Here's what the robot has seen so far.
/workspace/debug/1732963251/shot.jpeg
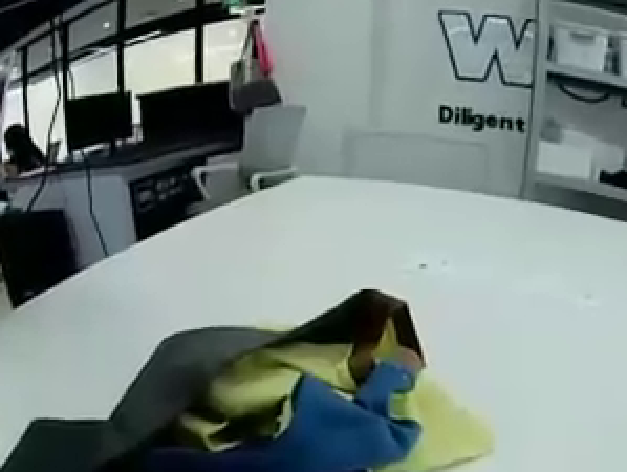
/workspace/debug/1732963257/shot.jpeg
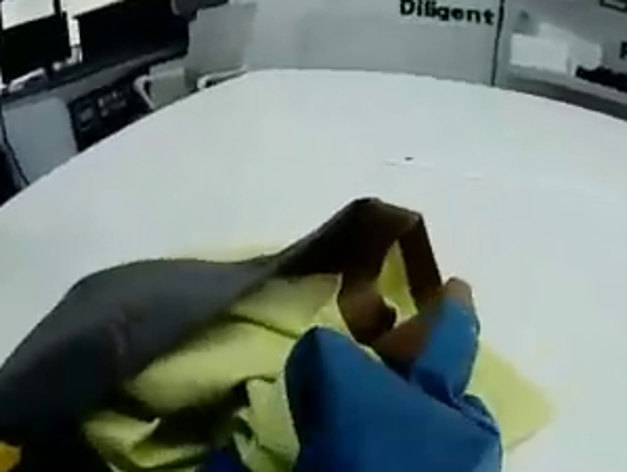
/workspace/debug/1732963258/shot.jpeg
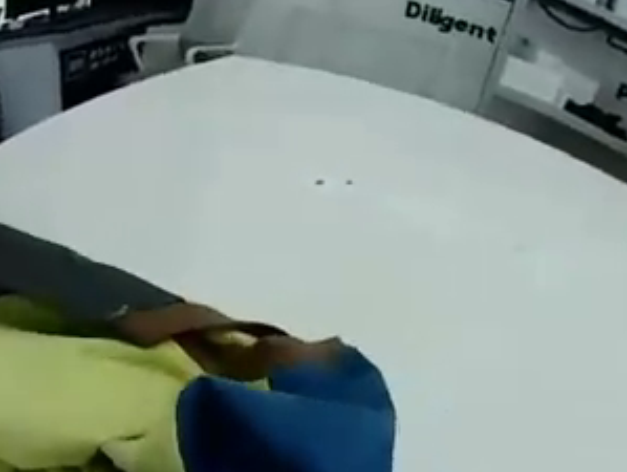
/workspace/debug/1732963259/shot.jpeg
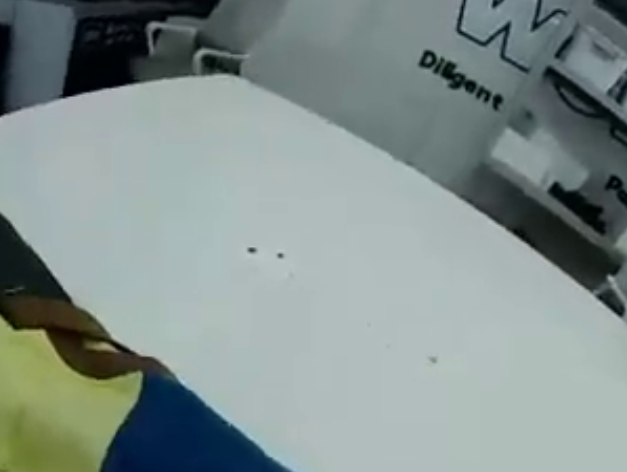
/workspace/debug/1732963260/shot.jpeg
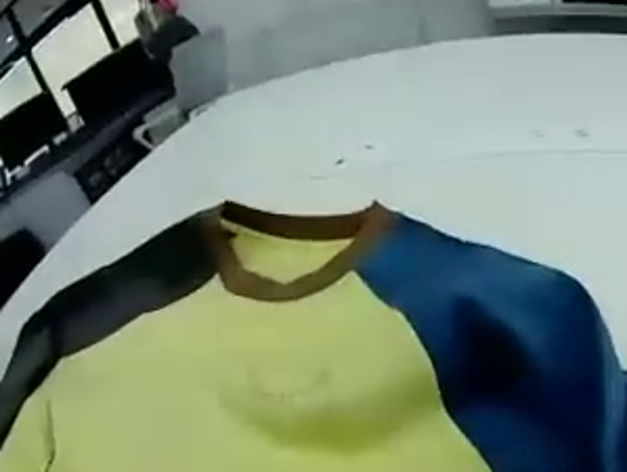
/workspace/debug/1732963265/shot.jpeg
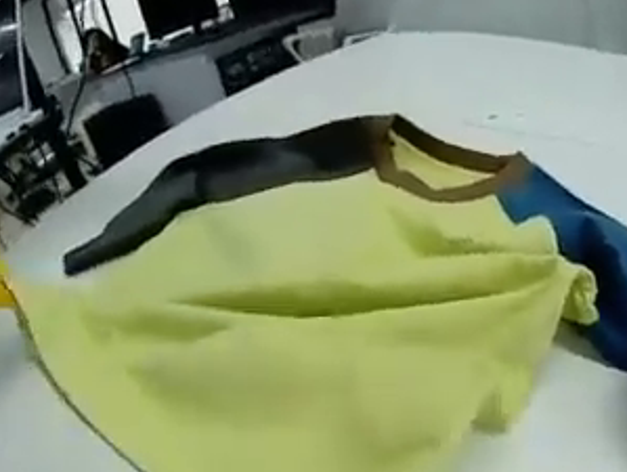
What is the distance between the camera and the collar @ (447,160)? 1.2 feet.
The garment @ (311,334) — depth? 0.7 feet.
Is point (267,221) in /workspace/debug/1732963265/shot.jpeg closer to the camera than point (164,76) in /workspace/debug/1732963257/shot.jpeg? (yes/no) Yes.
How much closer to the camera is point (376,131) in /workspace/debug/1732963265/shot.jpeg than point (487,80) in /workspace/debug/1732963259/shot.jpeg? 6.3 feet.
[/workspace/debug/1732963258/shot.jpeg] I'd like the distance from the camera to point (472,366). 1.0 feet.
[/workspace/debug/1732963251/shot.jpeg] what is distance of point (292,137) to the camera 7.5 feet.
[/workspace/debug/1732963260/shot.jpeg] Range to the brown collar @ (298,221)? 1.1 feet.
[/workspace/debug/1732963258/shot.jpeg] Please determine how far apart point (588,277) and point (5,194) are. 2.2 feet.
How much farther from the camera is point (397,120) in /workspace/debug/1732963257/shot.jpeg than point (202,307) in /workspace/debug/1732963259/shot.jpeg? 0.8 feet.
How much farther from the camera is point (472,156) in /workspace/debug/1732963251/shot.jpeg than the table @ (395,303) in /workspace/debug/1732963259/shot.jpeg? 2.2 feet.
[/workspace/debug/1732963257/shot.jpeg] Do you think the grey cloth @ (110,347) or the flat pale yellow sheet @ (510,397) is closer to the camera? The grey cloth.
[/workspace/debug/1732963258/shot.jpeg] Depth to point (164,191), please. 1.4 feet.
